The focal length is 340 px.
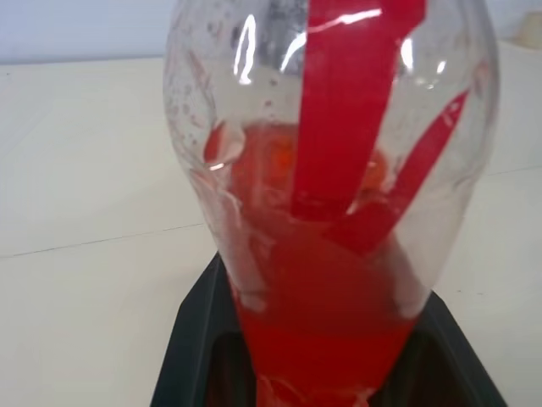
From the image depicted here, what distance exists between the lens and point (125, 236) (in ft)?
0.587

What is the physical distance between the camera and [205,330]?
6.1 cm

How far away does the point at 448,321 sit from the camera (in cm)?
7.0

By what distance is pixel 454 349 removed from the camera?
2.46 inches
